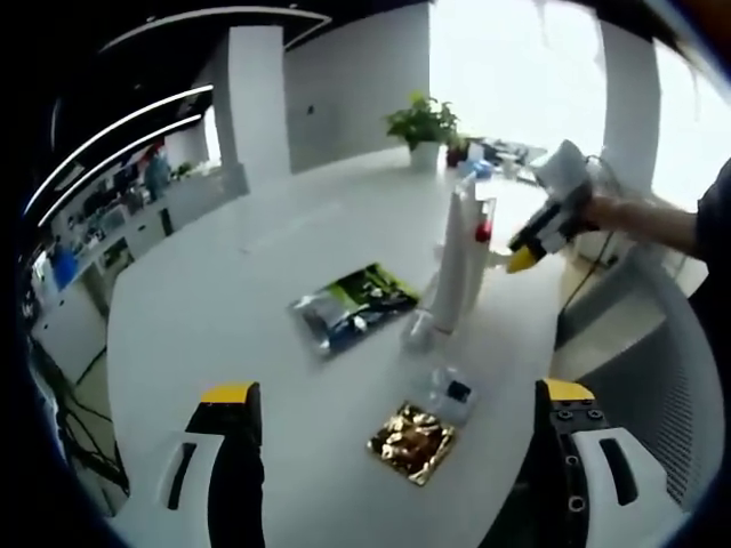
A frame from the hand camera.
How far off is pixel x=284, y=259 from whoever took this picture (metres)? about 0.44 m
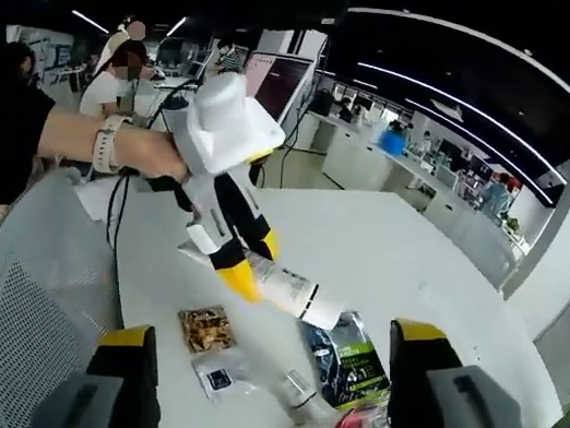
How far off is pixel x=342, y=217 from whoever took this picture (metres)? about 0.64 m
